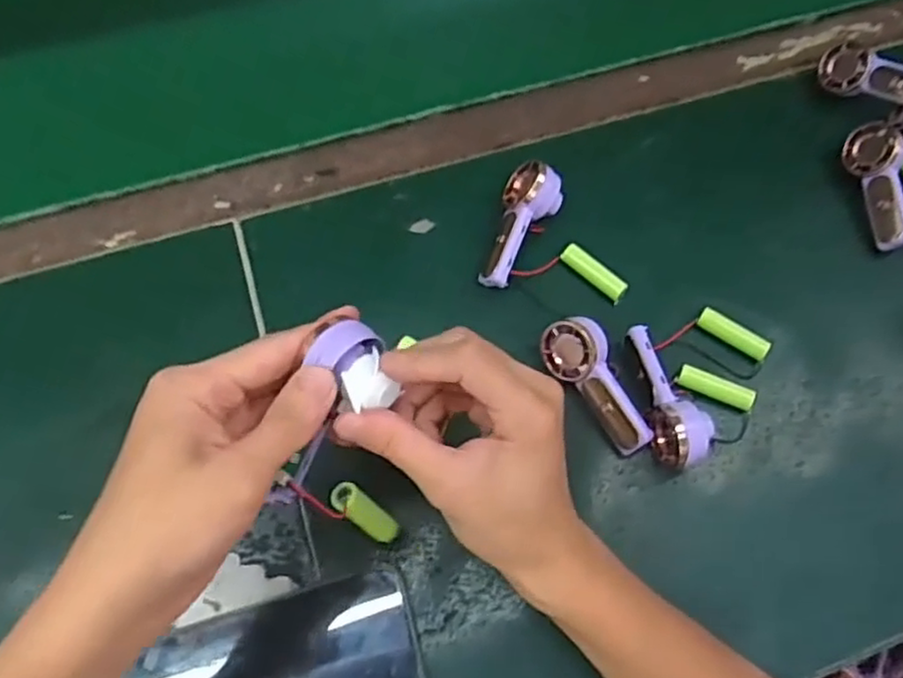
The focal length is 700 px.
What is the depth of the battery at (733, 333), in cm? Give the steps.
Edges: (699, 315), (767, 354)
Real size ~ 5.3 cm
Size in the image = sqrt((767 - 699)**2 + (354 - 315)**2) = 78 px
Depth = focal length * real size / size in the image = 700 * 5.3 / 78 = 47.6 cm
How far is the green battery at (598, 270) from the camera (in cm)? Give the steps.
Edges: (565, 248), (622, 295)
Real size ~ 5.1 cm
Size in the image = sqrt((622 - 565)**2 + (295 - 248)**2) = 74 px
Depth = focal length * real size / size in the image = 700 * 5.1 / 74 = 48.2 cm
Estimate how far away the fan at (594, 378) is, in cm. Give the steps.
Edges: (560, 319), (627, 456)
Real size ~ 9.6 cm
Size in the image = sqrt((627 - 560)**2 + (456 - 319)**2) = 153 px
Depth = focal length * real size / size in the image = 700 * 9.6 / 153 = 43.9 cm
